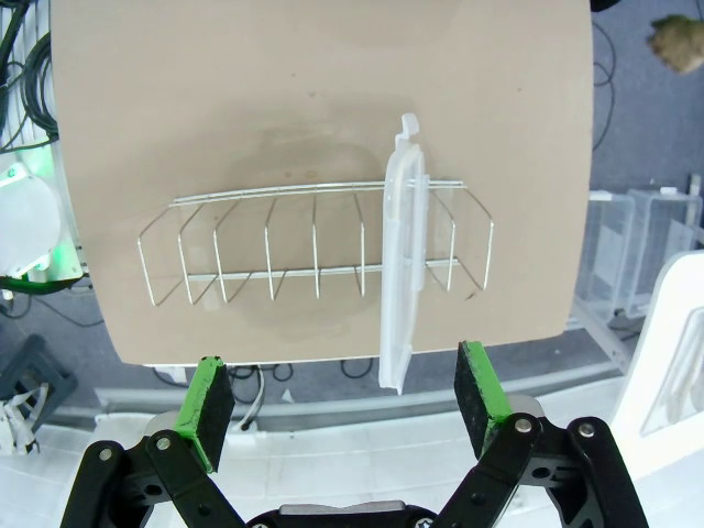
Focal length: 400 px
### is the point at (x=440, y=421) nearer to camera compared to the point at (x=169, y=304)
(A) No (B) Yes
A

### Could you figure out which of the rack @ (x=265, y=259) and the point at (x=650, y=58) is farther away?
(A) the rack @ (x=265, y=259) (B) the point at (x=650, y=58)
B

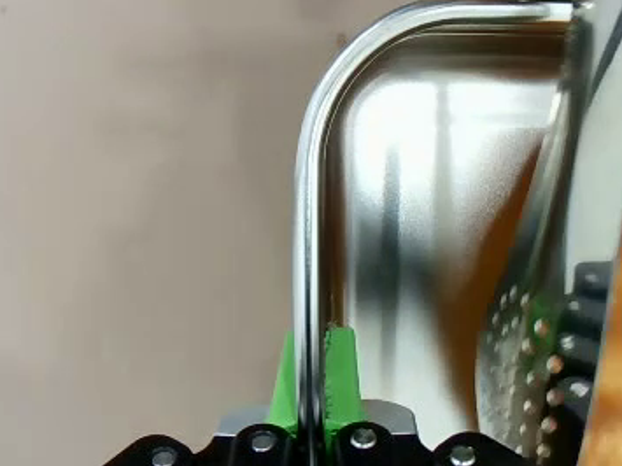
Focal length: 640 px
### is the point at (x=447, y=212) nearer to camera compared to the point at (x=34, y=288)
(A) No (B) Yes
B

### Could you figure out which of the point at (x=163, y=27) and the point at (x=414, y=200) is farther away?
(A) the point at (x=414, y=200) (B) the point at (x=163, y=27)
B

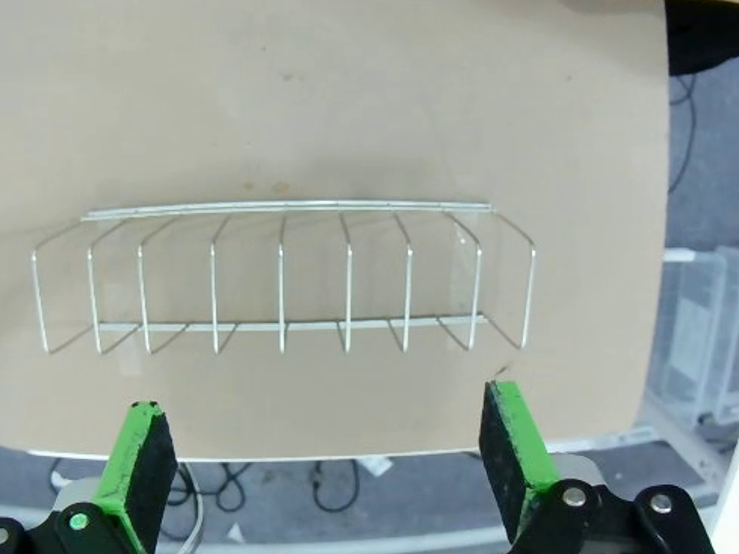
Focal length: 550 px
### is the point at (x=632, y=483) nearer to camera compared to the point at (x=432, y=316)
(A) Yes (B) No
B

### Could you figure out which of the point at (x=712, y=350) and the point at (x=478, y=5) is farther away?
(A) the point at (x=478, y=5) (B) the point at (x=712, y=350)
B

